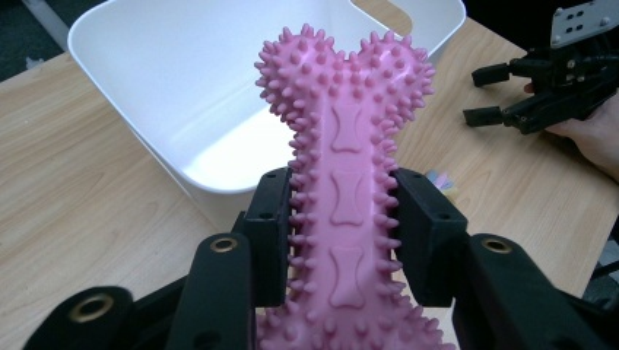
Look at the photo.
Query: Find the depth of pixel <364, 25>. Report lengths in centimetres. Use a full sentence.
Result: The estimated depth of pixel <364, 25> from the camera is 33.8 cm.
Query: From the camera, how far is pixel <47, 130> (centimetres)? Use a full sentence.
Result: The camera is separated from pixel <47, 130> by 32.8 cm.
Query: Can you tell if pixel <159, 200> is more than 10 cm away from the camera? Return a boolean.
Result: true
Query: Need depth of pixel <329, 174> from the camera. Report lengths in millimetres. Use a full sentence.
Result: From the lens, pixel <329, 174> is about 87 mm away.
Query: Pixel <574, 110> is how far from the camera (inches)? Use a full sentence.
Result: Pixel <574, 110> lies at roughly 12.4 in from the camera.
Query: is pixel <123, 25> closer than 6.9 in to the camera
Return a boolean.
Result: false
